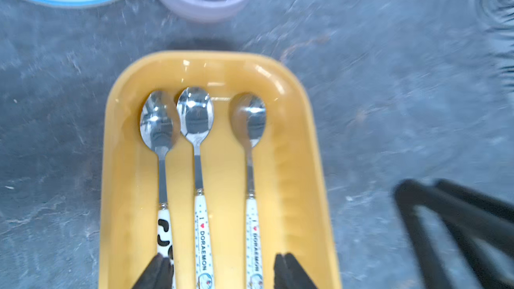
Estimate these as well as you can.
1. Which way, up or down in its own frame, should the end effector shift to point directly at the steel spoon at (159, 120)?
down
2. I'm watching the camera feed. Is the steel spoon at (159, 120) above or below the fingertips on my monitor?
above
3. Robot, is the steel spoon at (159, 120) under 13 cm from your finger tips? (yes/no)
no
